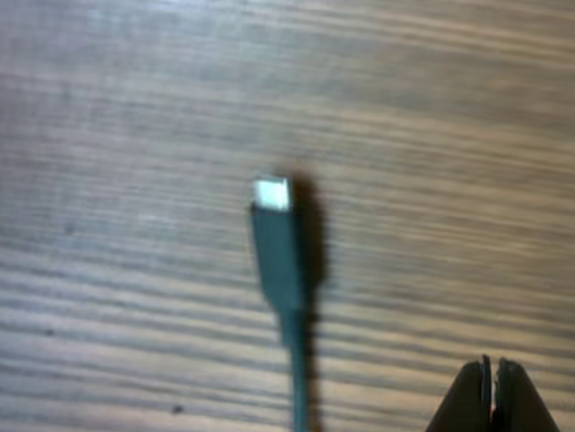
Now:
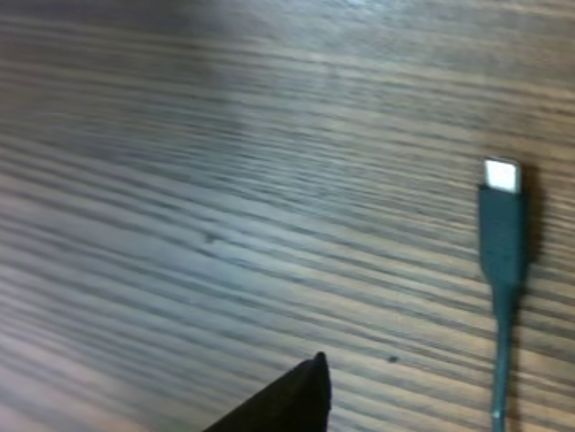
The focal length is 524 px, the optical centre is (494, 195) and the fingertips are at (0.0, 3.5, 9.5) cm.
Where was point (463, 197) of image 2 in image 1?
[233, 223]
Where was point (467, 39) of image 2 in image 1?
[215, 55]
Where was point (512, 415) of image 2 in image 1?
out of view
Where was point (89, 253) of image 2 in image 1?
out of view
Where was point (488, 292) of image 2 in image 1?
[275, 321]
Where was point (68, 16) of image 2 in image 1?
out of view
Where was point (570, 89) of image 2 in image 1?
[328, 105]
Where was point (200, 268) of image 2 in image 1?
out of view
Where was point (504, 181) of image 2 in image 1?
[275, 201]
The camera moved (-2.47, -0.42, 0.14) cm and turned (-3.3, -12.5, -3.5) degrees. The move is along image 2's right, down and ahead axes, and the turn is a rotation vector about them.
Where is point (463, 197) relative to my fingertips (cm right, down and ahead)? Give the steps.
In image 1: (233, 223)
Lens distortion: small
Without the rotation = (233, 223) rotated by (3.3, 12.5, 3.5) degrees = (363, 180)
Shift in x = 363 - 463 = -100 px
Pixels from centre = 363 - 494 = -131 px
Depth = (focal length × move right - pixels from centre × move ahead) / shift = (524 × (-2.47) - (-131) × 0.14) / (-100) = (-1294.28 - (-18.34)) / (-100) = -1275.94 / (-100) = 12.8 cm
Right of the camera = (x - centre x) × depth / focal length = (463 - 494) × 12.8 / 524 = -0.8 cm
Down from the camera = (y - centre y) × depth / focal length = (197 - 195) × 12.8 / 524 = 0.0 cm
From the fingertips = (right, down, depth) - fingertips = (-0.8, 0.0, 12.8) - (0.0, 3.5, 9.5) = (-0.8, -3.5, 3.3) cm
Is that point where the fingertips would close? no
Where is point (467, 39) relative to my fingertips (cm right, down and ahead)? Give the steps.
In image 1: (215, 55)
Lens distortion: small
Without the rotation = (215, 55) rotated by (3.3, 12.5, 3.5) degrees = (354, 23)
Shift in x = 354 - 467 = -113 px
Pixels from centre = 354 - 494 = -140 px
Depth = (focal length × move right - pixels from centre × move ahead) / shift = (524 × (-2.47) - (-140) × 0.14) / (-113) = (-1294.28 - (-19.6)) / (-113) = -1274.68 / (-113) = 11.3 cm
Right of the camera = (x - centre x) × depth / focal length = (467 - 494) × 11.3 / 524 = -0.6 cm
Down from the camera = (y - centre y) × depth / focal length = (39 - 195) × 11.3 / 524 = -3.4 cm
From the fingertips = (right, down, depth) - fingertips = (-0.6, -3.4, 11.3) - (0.0, 3.5, 9.5) = (-0.6, -6.9, 1.8) cm
Is that point where the fingertips would close? no
